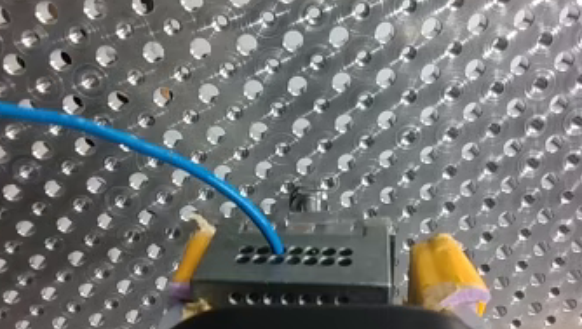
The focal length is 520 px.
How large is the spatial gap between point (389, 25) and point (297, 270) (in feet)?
0.491

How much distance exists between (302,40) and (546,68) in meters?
0.112

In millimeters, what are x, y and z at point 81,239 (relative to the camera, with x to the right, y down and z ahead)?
(-105, 38, 270)

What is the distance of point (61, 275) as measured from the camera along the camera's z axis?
28.1 centimetres

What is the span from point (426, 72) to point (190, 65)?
10.5 cm

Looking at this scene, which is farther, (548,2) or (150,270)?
(150,270)

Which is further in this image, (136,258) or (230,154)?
(136,258)

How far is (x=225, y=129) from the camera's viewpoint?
24.7 cm

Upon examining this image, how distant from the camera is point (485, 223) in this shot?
26.8 cm

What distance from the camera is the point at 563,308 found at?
11.50 inches

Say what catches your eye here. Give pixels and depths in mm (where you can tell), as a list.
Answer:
- blue cable [122,133]
- metal connector [295,268]: 110 mm

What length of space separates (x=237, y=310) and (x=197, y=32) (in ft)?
0.551

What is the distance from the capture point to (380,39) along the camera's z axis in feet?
0.753

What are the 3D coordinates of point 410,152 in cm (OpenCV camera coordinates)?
(5.8, -0.6, 25.2)

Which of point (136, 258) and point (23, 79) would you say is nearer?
point (23, 79)

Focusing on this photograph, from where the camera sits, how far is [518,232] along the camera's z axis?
0.888ft

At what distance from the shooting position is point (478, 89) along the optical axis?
239mm

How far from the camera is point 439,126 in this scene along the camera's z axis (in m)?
0.246
